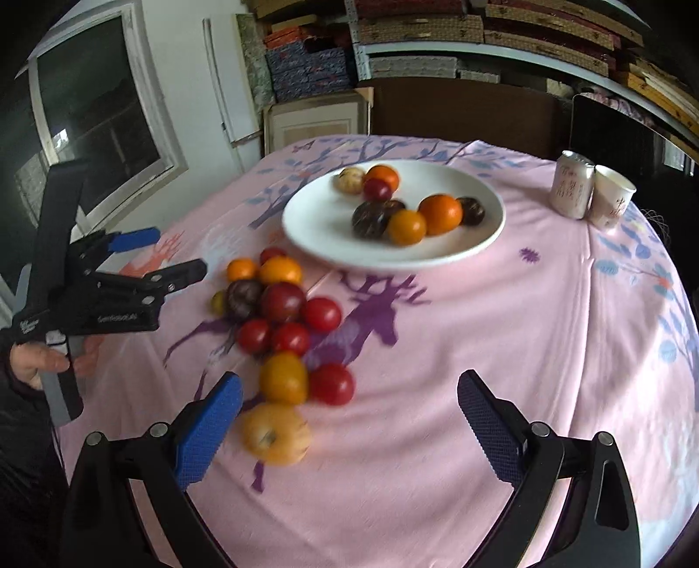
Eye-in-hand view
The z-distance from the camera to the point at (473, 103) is 77 cm.
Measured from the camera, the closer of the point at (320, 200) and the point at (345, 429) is the point at (345, 429).
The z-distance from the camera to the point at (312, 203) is 34 cm.
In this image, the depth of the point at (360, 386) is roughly 18 cm.
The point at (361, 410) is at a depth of 17 cm.
